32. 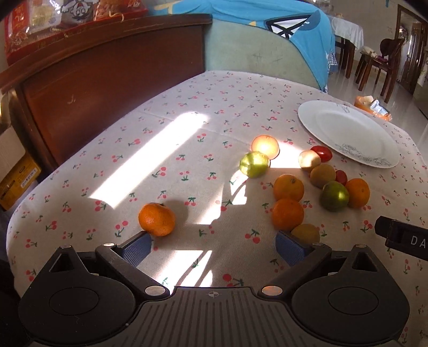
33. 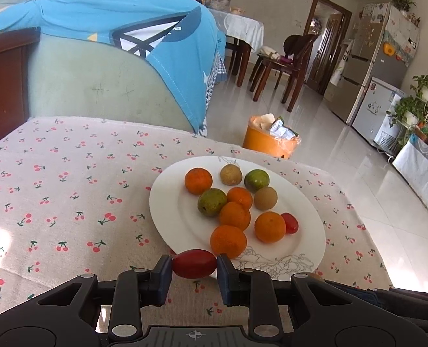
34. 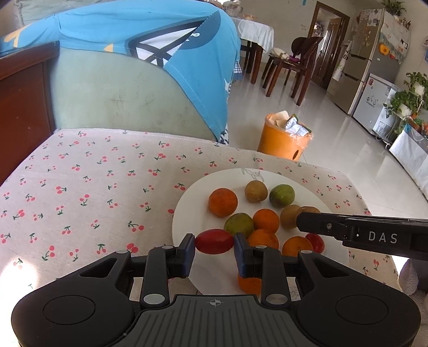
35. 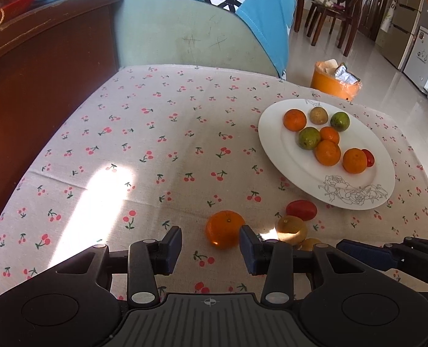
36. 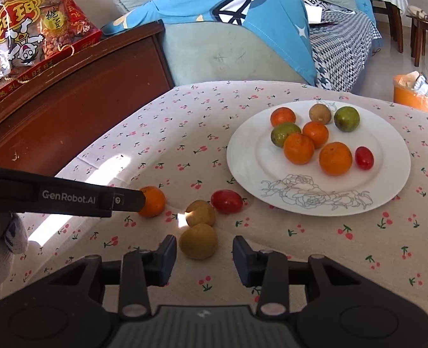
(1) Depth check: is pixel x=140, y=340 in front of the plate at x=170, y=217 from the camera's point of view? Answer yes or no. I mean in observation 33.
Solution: Yes
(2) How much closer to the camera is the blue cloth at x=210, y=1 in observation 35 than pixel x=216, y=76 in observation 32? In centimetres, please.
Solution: 15 cm
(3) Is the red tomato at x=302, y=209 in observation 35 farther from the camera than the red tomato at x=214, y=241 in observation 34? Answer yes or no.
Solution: Yes
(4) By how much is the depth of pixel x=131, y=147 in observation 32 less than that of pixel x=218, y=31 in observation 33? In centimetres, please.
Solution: 148 cm
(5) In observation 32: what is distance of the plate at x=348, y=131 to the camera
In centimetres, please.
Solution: Roughly 29 cm
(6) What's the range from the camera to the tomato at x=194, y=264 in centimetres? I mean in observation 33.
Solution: Roughly 13 cm
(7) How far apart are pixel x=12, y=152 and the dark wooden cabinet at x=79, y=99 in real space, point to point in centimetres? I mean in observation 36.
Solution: Roughly 16 cm
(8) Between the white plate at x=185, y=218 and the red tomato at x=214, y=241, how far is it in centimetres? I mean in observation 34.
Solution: Roughly 8 cm
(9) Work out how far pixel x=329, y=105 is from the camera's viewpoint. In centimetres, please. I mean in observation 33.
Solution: Roughly 319 cm
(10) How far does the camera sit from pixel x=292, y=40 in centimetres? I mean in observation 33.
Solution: Roughly 256 cm
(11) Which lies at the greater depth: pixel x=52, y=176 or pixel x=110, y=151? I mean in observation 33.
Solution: Pixel x=110, y=151
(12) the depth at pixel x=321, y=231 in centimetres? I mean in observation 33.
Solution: Roughly 27 cm
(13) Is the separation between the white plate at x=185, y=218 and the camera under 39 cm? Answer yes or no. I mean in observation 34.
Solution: Yes
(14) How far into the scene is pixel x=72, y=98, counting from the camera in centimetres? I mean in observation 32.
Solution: Roughly 22 cm
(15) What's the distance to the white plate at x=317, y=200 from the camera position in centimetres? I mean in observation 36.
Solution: Roughly 18 cm
